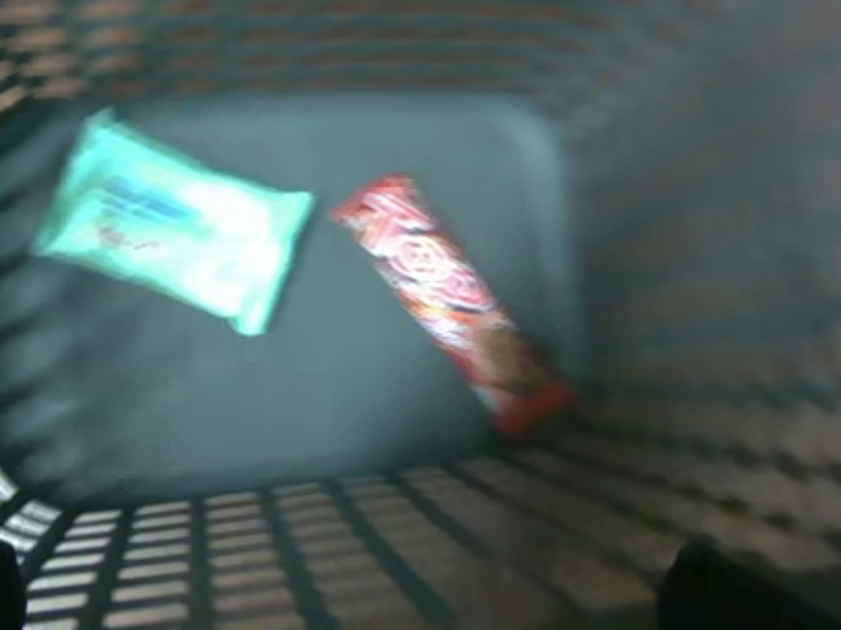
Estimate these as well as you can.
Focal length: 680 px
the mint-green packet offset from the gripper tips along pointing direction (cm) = 29.5
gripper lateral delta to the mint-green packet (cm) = left 9.4
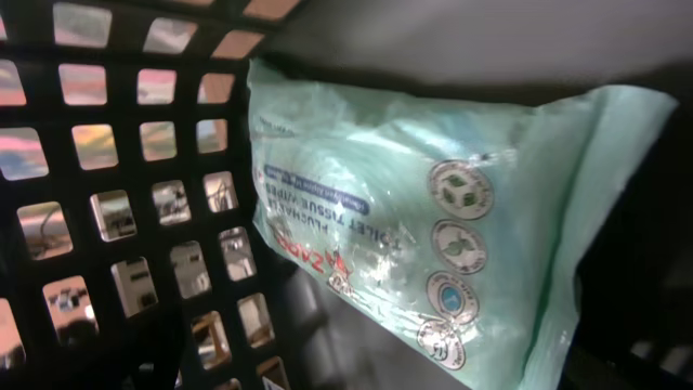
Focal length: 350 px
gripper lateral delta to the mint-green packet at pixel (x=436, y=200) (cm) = right 2.1
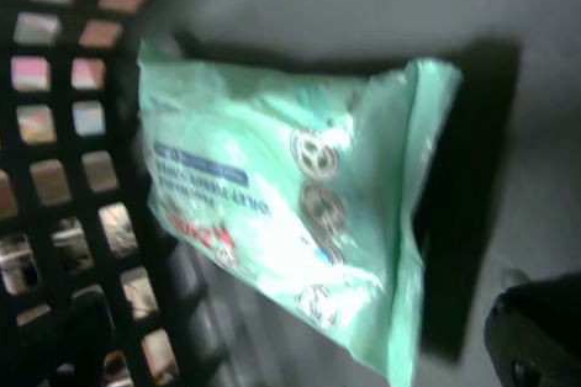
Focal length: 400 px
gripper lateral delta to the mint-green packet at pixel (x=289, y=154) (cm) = left 0.1
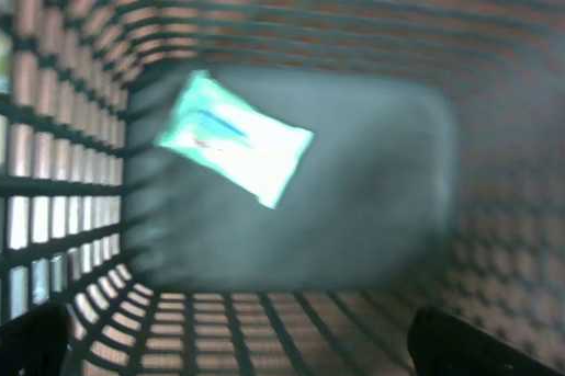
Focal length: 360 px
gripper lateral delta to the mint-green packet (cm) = left 0.6
